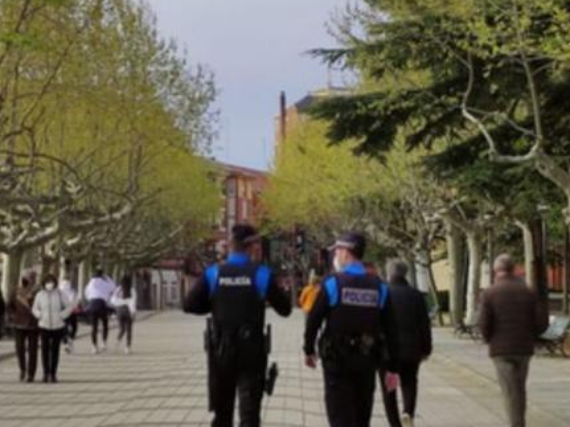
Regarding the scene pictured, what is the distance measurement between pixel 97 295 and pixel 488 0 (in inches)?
468

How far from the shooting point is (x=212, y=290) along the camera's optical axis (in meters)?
10.2

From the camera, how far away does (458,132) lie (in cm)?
3359

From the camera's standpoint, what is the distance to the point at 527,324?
14116 mm

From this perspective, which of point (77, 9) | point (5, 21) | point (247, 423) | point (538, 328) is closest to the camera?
point (247, 423)

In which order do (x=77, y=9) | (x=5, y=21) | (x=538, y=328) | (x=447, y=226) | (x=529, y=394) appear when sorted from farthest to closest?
(x=447, y=226) → (x=77, y=9) → (x=5, y=21) → (x=529, y=394) → (x=538, y=328)

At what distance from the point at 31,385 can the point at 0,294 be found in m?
1.69

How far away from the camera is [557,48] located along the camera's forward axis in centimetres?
2168

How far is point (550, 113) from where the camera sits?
1212 inches

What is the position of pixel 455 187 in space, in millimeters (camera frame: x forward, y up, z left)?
(33979, 623, -4021)

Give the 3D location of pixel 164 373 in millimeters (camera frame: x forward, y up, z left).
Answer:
(25965, -2905, 2184)

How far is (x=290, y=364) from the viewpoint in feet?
94.2

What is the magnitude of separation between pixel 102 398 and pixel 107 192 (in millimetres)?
28324

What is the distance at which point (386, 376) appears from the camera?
13.8 meters

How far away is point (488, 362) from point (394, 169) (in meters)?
17.2

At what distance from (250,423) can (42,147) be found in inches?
1327

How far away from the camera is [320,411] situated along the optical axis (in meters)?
18.0

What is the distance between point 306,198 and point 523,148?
30.6 m

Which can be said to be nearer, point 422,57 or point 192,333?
point 422,57

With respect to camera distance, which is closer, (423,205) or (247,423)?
(247,423)

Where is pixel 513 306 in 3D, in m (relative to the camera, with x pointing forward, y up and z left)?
(14.13, -0.91, -2.24)

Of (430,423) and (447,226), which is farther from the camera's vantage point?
(447,226)

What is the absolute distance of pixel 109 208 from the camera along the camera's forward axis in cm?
6051
